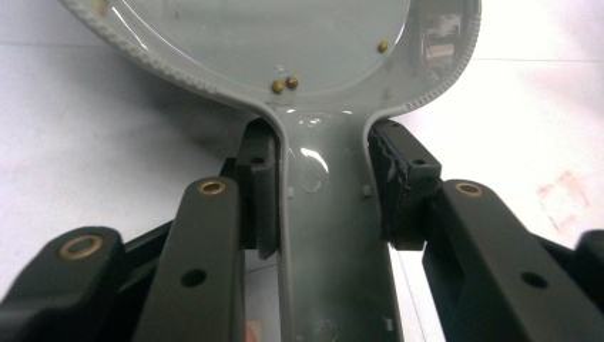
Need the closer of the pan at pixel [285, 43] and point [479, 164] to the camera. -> the pan at pixel [285, 43]
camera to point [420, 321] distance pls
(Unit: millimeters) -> 127mm
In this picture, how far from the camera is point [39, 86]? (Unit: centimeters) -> 10.1cm
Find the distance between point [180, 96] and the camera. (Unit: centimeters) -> 12.0cm
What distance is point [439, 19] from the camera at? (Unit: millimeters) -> 121mm
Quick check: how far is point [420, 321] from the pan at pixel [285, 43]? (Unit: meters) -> 0.124m
